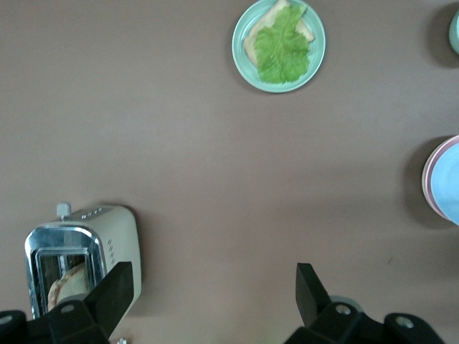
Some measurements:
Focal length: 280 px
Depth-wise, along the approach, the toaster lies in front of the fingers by 333 millimetres.
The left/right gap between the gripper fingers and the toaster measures 282 millimetres left.
